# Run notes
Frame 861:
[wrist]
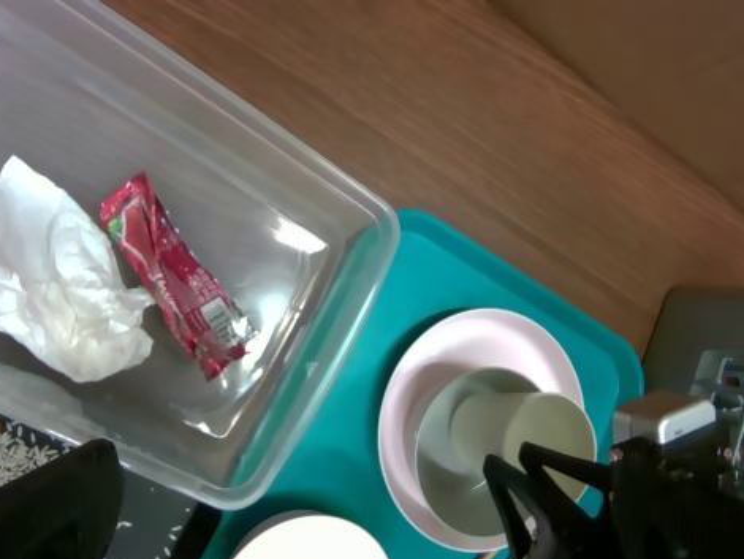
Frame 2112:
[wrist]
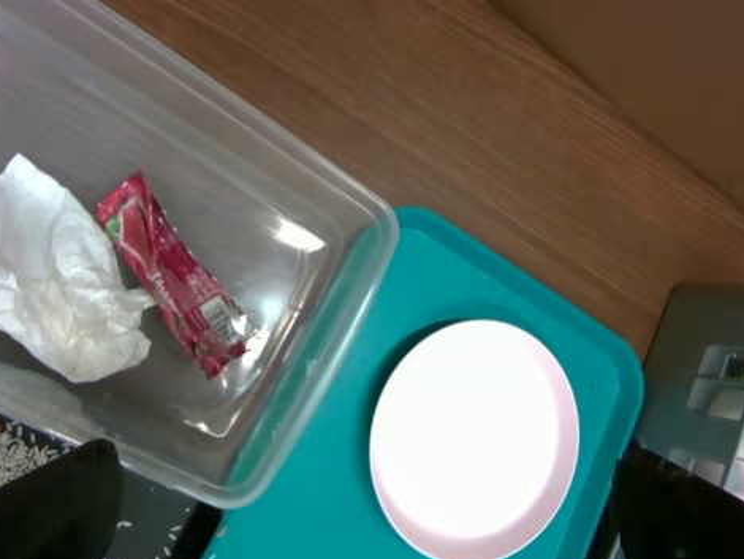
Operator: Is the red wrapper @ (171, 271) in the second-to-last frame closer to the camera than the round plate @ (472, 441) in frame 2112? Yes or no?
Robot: Yes
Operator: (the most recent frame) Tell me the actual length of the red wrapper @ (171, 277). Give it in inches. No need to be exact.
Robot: 5 in
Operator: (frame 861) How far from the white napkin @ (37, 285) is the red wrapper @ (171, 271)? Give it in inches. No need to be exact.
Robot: 3 in
